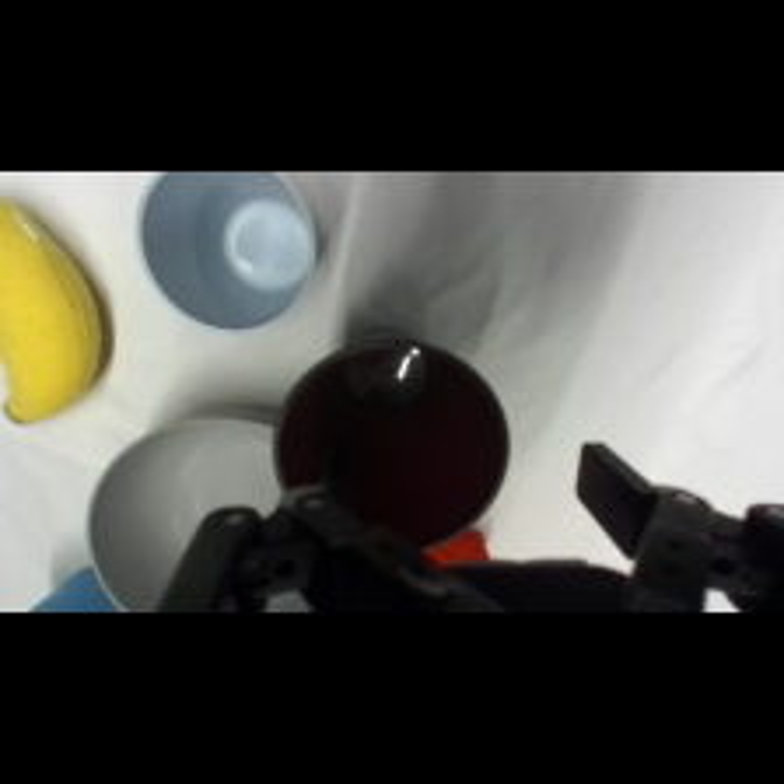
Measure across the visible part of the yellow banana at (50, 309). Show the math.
True size ≈ 10.6 cm
Edges: (50, 239), (50, 414)
Size in pixels = 414 - 239 = 175 px
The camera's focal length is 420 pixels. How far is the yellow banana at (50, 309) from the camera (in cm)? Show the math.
Depth = focal length · true size / size in pixels = 420 · 10.6 / 175 = 25.4 cm
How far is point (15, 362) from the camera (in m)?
0.242
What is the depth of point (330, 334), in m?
0.280
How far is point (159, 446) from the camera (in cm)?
26.0
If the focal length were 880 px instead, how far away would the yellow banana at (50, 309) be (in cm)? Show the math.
Depth = focal length · true size / size in pixels = 880 · 10.6 / 175 = 53.3 cm
